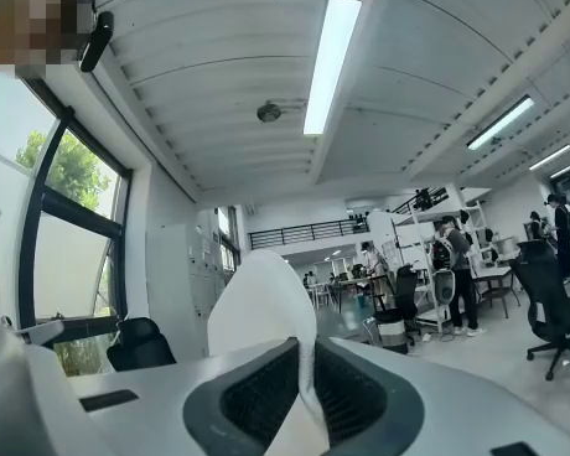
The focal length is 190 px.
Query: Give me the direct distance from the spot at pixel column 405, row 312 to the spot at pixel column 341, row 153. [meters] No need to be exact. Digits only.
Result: 2.6
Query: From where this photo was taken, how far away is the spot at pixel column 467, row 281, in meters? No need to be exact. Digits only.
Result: 1.7
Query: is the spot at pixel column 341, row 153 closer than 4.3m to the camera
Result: Yes.
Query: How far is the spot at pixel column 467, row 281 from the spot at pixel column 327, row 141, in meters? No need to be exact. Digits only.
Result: 2.6
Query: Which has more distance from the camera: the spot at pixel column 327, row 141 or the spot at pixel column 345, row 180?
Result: spot at pixel column 345, row 180
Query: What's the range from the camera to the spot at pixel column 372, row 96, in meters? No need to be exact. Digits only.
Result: 1.7
